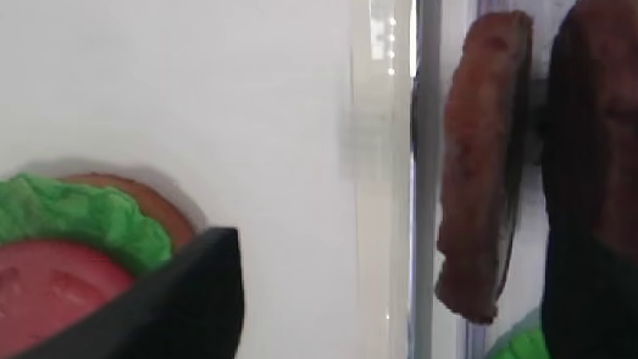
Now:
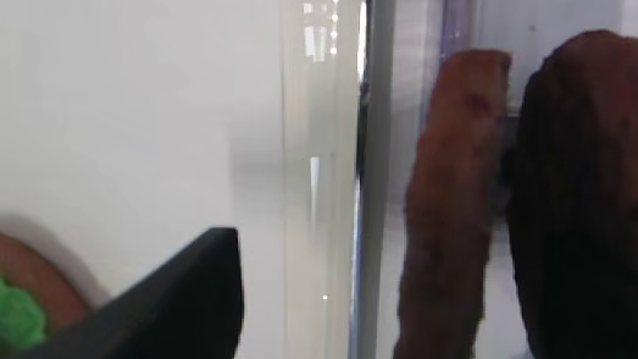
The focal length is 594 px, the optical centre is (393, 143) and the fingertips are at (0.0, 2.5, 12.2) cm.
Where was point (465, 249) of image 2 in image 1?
[486, 143]
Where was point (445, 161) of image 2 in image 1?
[471, 83]
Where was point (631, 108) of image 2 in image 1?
[611, 38]
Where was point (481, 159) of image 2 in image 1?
[498, 81]
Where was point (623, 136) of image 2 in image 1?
[604, 58]
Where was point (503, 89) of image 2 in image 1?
[523, 41]
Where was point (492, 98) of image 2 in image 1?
[509, 41]
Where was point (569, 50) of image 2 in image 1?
[576, 8]
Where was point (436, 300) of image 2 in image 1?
[467, 181]
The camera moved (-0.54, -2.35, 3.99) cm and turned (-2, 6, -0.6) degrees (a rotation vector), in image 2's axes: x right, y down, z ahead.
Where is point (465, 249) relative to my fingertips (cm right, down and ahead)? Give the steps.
In image 1: (486, 143)
Lens distortion: small
Without the rotation = (486, 143) rotated by (2, -6, 0.6) degrees = (423, 123)
Shift in y = 123 - 249 = -126 px
Pixels from centre = 123 - 143 = -20 px
Depth = (focal length · move down - pixels from centre · move ahead) / shift = (594 · (-2.35) - (-20) · 3.99) / (-126) = (-1395.9 - (-79.8)) / (-126) = -1316.1 / (-126) = 10.4 cm
Right of the camera = (x - centre x) · depth / focal length = (465 - 393) · 10.4 / 594 = 1.3 cm
Down from the camera = (y - centre y) · depth / focal length = (249 - 143) · 10.4 / 594 = 1.9 cm
Offset = (right, down, depth) - fingertips = (1.3, 1.9, 10.4) - (0.0, 2.5, 12.2) = (1.3, -0.6, -1.8) cm
Between the fingers? maybe
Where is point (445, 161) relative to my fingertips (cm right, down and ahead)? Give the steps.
In image 1: (471, 83)
Lens distortion: small
Without the rotation = (471, 83) rotated by (2, -6, 0.6) degrees = (409, 63)
Shift in y = 63 - 161 = -98 px
Pixels from centre = 63 - 143 = -80 px
Depth = (focal length · move down - pixels from centre · move ahead) / shift = (594 · (-2.35) - (-80) · 3.99) / (-98) = (-1395.9 - (-319.2)) / (-98) = -1076.7 / (-98) = 11.0 cm
Right of the camera = (x - centre x) · depth / focal length = (445 - 393) · 11.0 / 594 = 1.0 cm
Down from the camera = (y - centre y) · depth / focal length = (161 - 143) · 11.0 / 594 = 0.3 cm
Offset = (right, down, depth) - fingertips = (1.0, 0.3, 11.0) - (0.0, 2.5, 12.2) = (1.0, -2.2, -1.2) cm
Between the fingers? no
